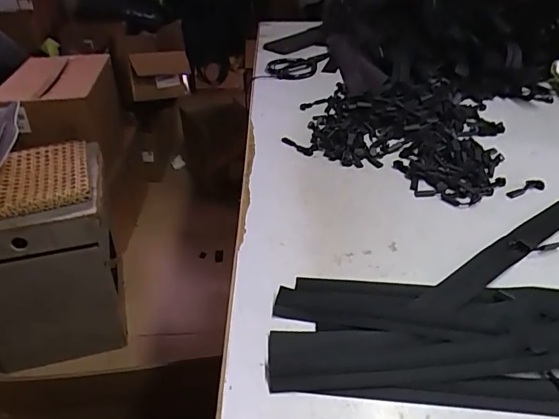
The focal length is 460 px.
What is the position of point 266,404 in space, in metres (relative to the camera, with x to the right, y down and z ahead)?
(-0.010, 0.151, 0.353)

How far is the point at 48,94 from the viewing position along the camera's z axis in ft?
4.497

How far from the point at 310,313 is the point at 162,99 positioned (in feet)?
5.056

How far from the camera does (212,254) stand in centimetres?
161.5

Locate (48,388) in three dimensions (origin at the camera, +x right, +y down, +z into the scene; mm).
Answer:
(-431, 335, 834)

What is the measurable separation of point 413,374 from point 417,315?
0.062 metres

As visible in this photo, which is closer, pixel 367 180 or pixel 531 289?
pixel 531 289

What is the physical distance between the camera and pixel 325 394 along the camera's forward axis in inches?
14.20

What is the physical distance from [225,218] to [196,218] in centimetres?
12.0

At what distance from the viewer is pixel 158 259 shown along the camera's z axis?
178.7 cm

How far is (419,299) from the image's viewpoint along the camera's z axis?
1.432 ft

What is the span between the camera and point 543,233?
1.699 feet

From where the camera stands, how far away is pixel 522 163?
63.5cm

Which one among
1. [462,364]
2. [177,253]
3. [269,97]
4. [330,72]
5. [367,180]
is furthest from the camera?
[177,253]

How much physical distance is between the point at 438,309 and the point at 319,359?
0.411 ft

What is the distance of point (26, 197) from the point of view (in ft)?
3.440

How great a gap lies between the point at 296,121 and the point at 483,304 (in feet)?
1.314

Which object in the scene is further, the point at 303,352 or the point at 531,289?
the point at 531,289

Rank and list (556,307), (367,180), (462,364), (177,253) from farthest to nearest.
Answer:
(177,253) → (367,180) → (556,307) → (462,364)

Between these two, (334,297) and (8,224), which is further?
(8,224)

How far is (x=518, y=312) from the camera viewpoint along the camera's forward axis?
41.3cm

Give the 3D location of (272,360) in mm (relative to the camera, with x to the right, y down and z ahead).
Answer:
(-6, 127, 385)

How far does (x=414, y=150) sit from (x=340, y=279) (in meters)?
0.277
